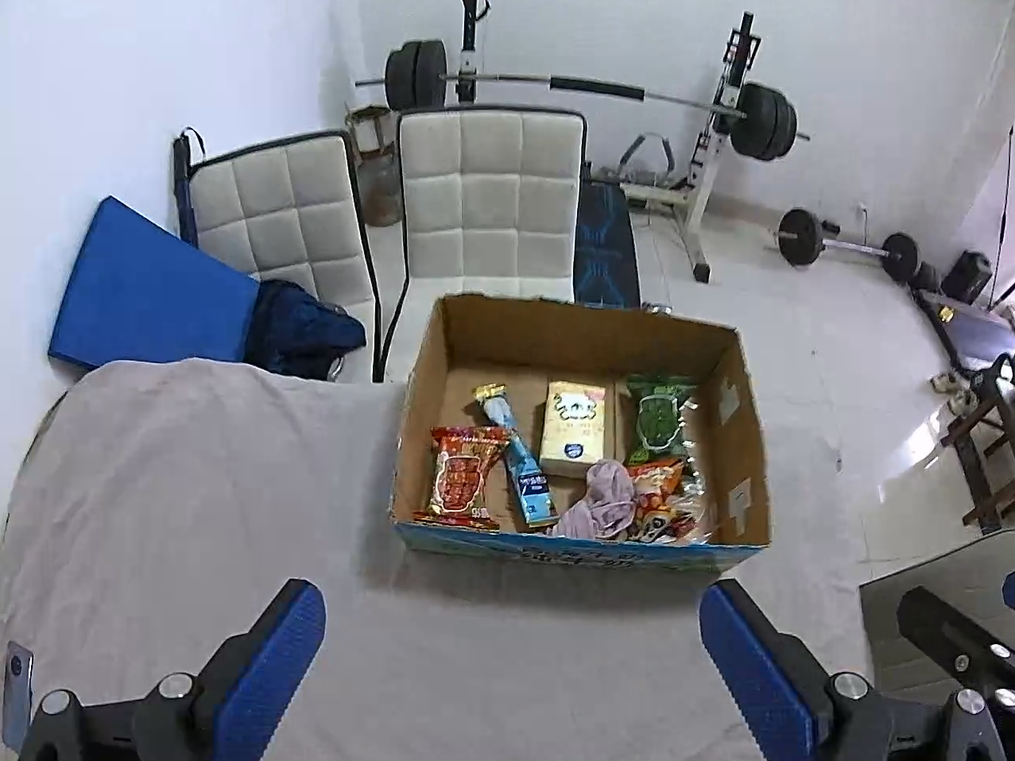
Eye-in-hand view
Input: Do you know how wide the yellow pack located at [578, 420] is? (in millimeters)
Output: 65 millimeters
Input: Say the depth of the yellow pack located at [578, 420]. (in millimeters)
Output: 499 millimeters
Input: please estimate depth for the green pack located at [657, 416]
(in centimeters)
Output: 50.2 centimeters
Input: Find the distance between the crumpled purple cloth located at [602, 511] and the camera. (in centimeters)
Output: 44.8 centimeters
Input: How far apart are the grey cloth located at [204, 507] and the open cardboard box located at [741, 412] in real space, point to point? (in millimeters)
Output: 602 millimeters
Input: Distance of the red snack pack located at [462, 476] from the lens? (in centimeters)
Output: 48.2 centimeters
